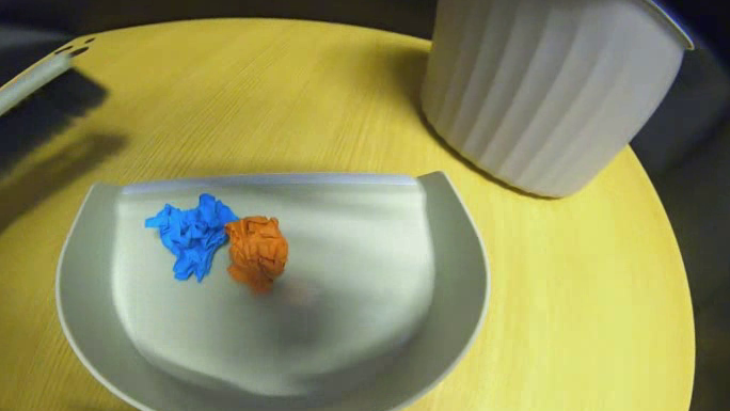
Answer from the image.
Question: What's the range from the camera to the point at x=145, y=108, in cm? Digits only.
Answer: 26.8

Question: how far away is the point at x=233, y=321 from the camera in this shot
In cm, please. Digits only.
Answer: 13.6

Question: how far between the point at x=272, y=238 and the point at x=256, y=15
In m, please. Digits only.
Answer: 0.504

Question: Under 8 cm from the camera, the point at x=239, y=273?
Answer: no

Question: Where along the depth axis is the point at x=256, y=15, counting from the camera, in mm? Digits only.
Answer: 466

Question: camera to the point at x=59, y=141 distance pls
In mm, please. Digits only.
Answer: 228

